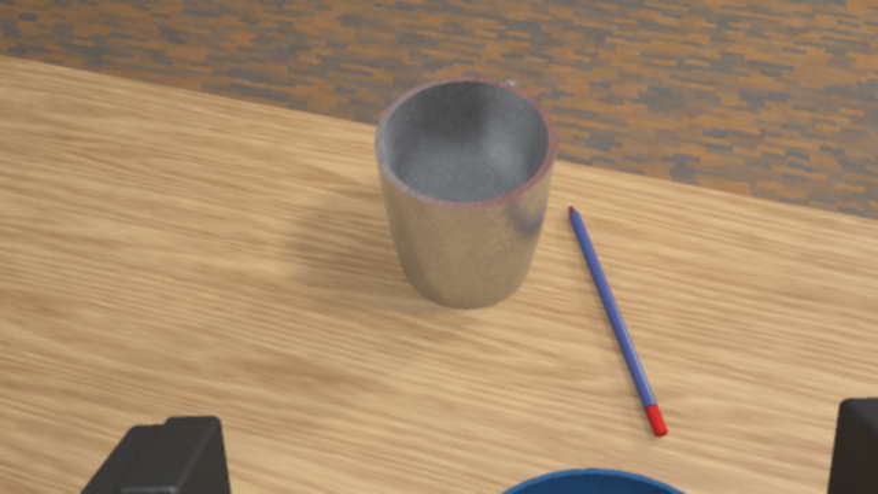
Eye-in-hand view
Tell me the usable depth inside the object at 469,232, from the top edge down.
0.094 m
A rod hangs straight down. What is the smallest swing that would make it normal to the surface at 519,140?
88 deg
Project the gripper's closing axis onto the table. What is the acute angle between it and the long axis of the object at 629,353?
79 deg
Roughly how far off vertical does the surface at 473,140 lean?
3 deg
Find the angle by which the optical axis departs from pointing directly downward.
36 deg
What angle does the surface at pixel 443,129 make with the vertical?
2 deg
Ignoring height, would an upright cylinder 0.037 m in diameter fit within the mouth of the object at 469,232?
yes
